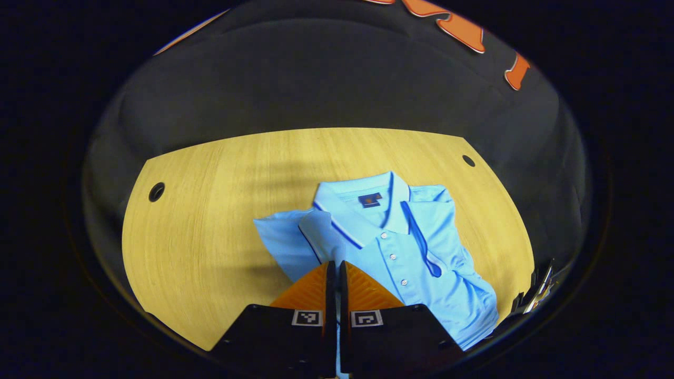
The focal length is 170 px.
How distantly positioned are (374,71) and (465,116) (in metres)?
0.390

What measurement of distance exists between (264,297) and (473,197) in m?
0.484

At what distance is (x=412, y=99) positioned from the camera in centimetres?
32.2

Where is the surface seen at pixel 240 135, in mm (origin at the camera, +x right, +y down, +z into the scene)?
(-228, -155, 329)

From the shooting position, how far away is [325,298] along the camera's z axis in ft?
0.270

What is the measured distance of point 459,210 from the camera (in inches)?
11.38

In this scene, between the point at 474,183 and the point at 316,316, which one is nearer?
the point at 316,316

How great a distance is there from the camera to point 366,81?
0.873 feet

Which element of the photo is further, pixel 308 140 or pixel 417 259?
pixel 308 140

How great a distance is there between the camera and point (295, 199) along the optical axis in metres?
0.256

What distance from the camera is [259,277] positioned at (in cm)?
17.5

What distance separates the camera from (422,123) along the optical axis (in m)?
0.420

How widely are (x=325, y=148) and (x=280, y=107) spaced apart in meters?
0.140

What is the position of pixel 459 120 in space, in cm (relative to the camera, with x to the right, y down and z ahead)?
(41.8, -28.2, 41.1)

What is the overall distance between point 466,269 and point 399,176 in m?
0.242

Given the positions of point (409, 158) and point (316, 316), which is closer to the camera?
point (316, 316)

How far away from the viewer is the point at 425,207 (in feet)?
0.855

